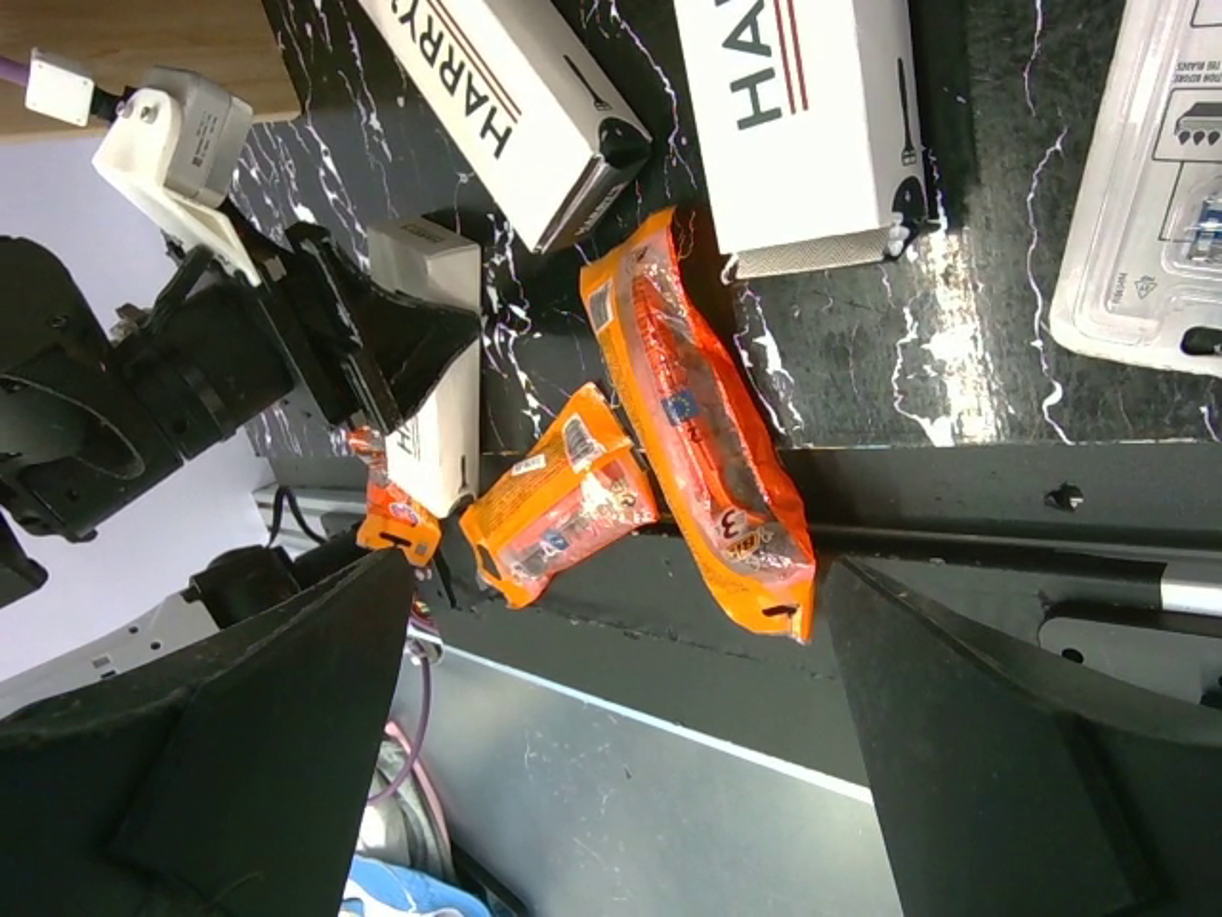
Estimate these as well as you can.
**For a robot that picked up the box at [520, 94], which way would it carry it to reach the orange packet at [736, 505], left or right in the frame?**
right

**Is the width of the orange packet too great for fingers that open to 0.1 m?**
no

**The orange packet is the goal: which vertical direction on screen gets the box at [520, 94] there?**
down

